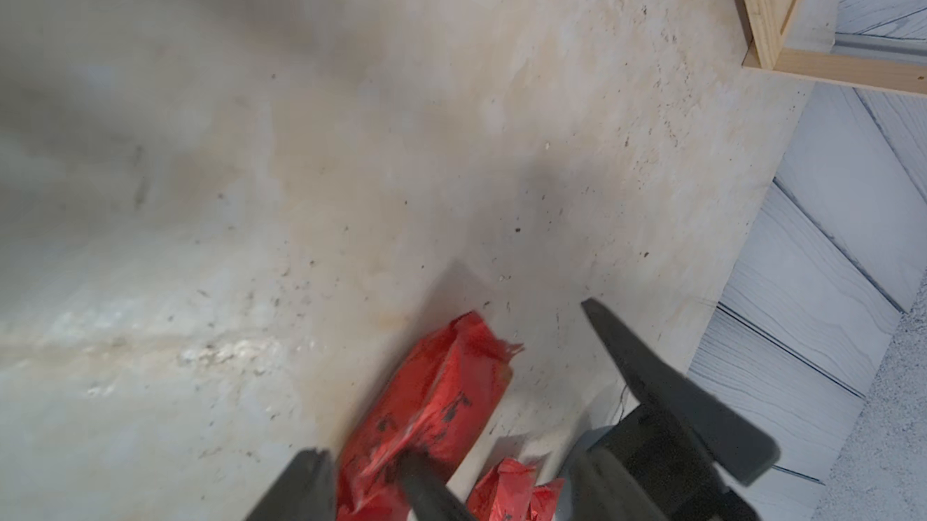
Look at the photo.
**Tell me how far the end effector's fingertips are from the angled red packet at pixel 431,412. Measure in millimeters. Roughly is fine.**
Around 88 mm

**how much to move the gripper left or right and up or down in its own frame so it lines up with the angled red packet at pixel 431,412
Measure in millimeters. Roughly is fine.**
Left by 3 mm and down by 62 mm

